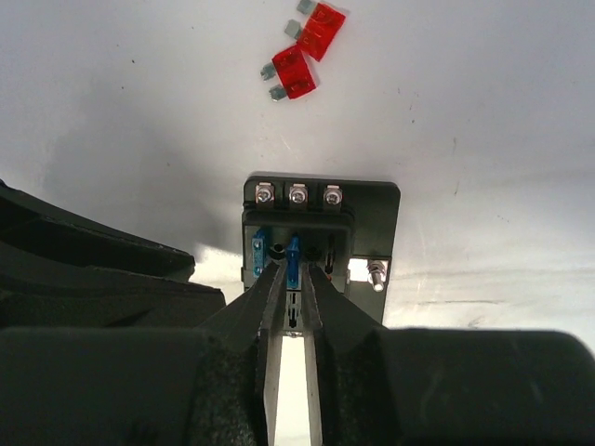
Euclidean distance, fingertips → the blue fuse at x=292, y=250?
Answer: 0.9 cm.
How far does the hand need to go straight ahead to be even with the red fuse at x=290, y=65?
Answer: 6.3 cm.
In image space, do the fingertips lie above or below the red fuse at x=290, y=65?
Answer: Below.
